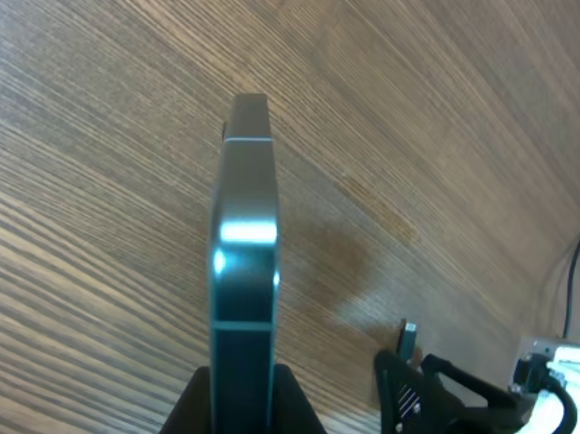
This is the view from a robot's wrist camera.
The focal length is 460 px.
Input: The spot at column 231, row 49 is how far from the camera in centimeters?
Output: Estimated at 27.5 centimeters.
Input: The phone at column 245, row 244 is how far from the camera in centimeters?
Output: Estimated at 5.9 centimeters.
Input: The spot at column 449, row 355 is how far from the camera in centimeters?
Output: Estimated at 41.3 centimeters.
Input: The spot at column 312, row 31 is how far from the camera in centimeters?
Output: Estimated at 30.5 centimeters.
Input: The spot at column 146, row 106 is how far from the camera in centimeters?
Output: Estimated at 25.0 centimeters.
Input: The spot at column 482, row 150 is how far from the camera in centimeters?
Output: Estimated at 40.8 centimeters.
